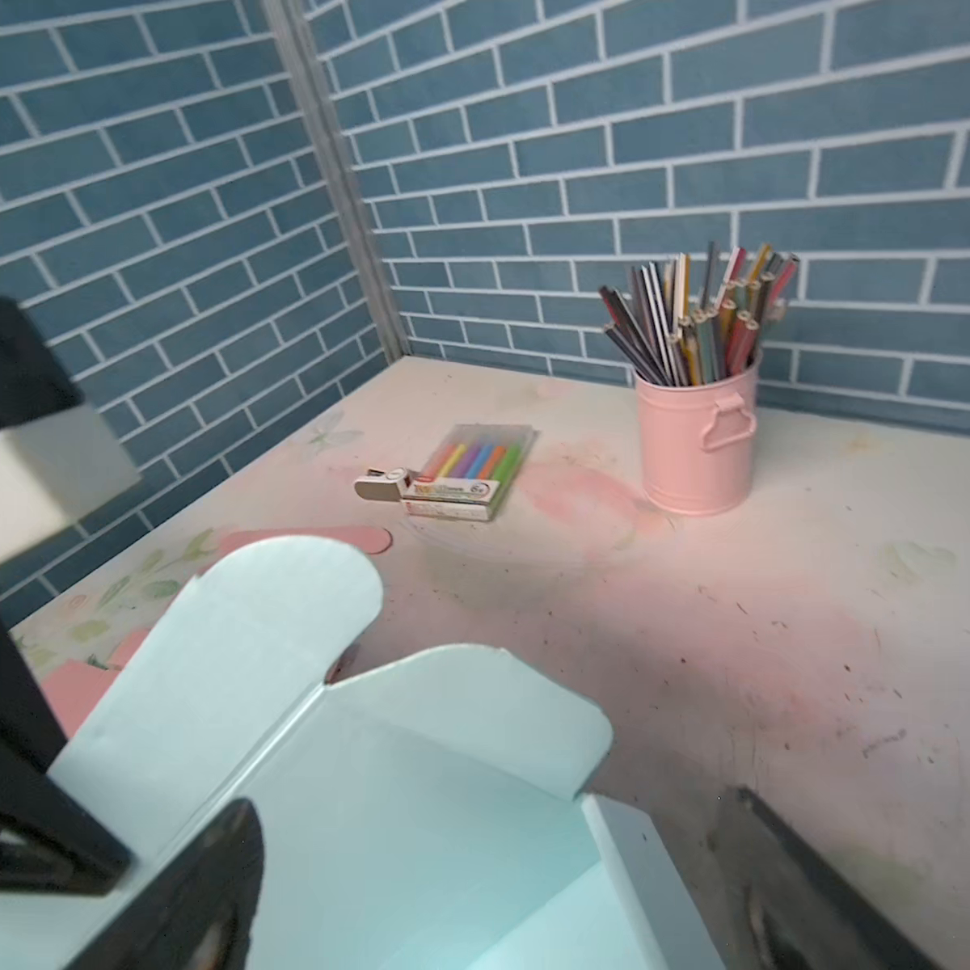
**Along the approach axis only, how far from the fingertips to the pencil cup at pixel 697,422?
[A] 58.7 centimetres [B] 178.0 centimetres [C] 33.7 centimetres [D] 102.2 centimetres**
[C]

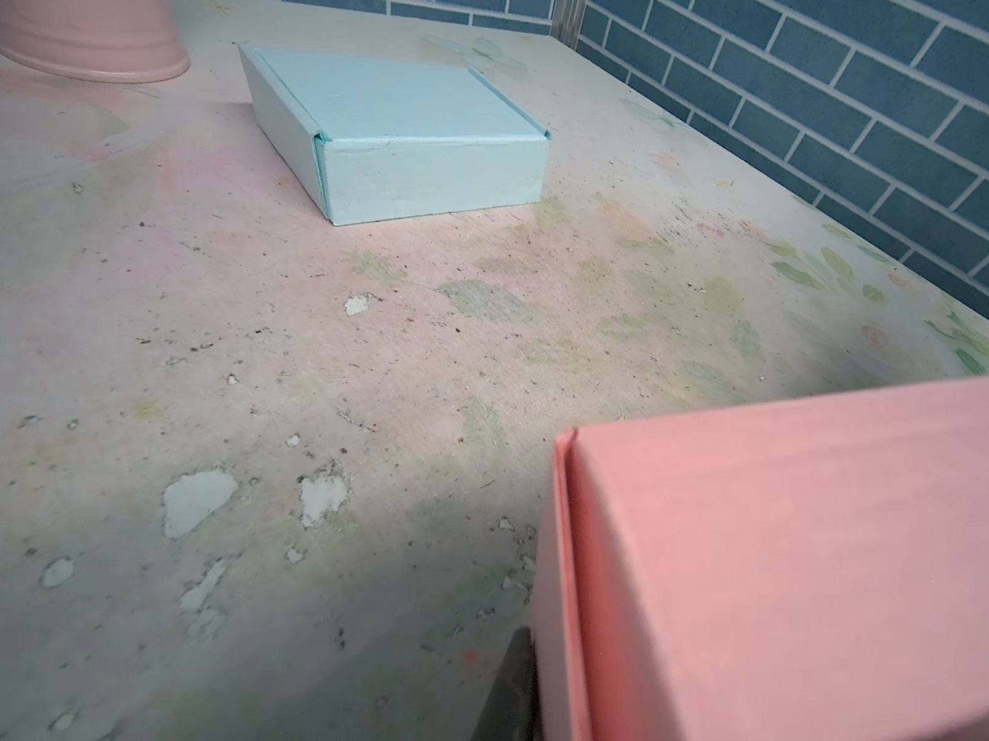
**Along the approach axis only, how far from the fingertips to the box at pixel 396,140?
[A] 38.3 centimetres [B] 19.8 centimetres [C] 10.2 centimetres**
[B]

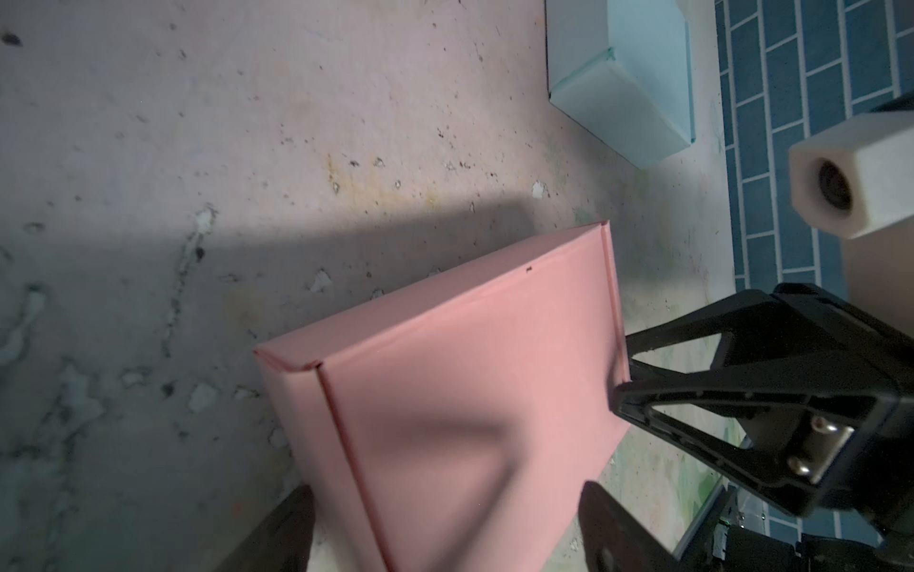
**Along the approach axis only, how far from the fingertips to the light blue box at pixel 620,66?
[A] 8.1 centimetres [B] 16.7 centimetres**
[B]

